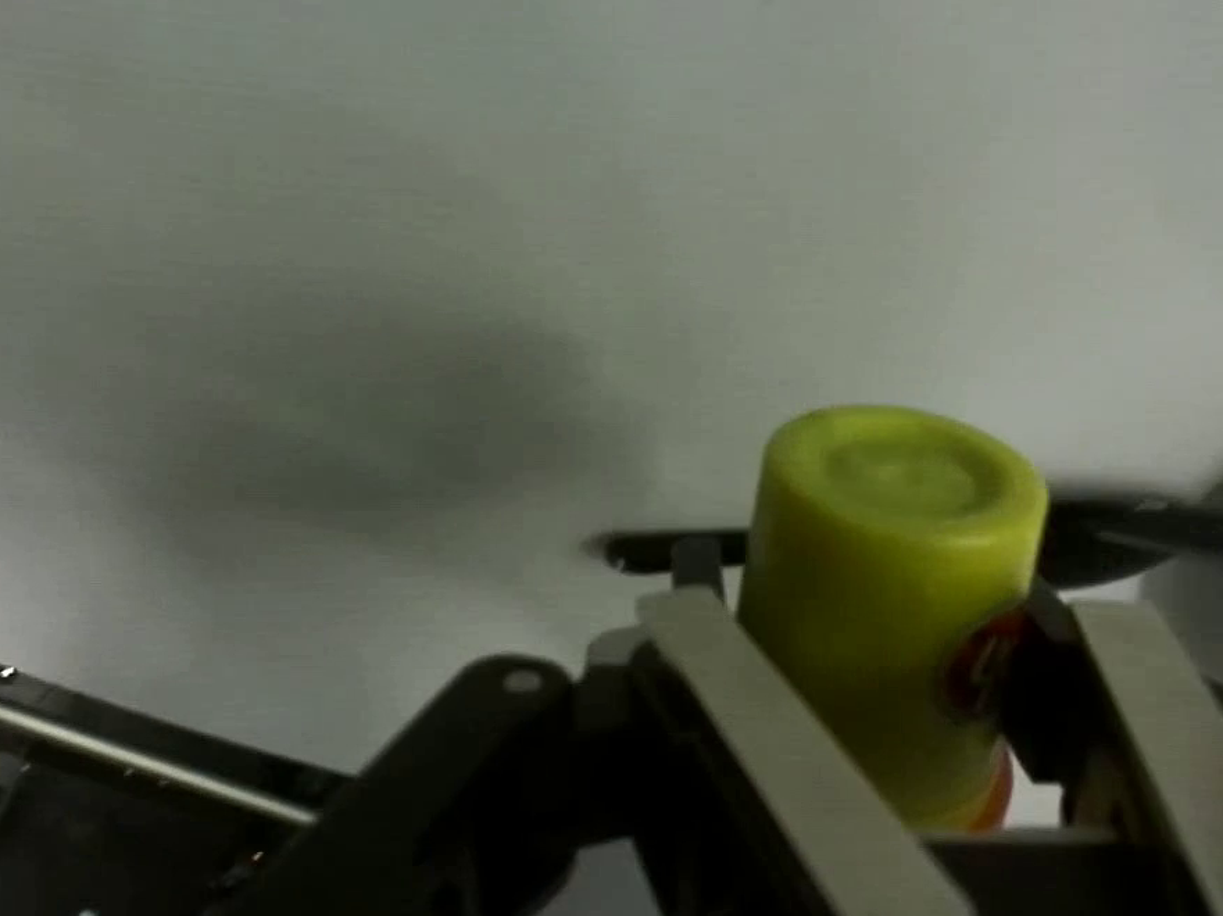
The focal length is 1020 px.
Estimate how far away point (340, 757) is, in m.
0.605
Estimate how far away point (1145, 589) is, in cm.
27.4
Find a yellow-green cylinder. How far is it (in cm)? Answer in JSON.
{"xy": [900, 501], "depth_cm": 13.1}
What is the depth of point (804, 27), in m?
0.157
